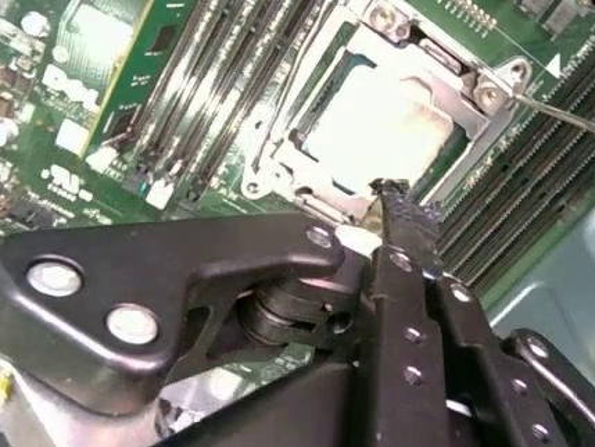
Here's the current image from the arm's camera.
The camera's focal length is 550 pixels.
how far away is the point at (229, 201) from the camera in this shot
It's about 0.230 m away.

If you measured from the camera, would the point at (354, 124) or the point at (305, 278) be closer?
The point at (305, 278), by the look of it.

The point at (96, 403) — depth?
Estimated at 0.070 m.

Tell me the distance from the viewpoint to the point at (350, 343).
It's about 0.107 m away.

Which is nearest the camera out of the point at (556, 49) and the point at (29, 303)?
Looks like the point at (29, 303).

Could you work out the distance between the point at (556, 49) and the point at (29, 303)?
Roughly 0.186 m.

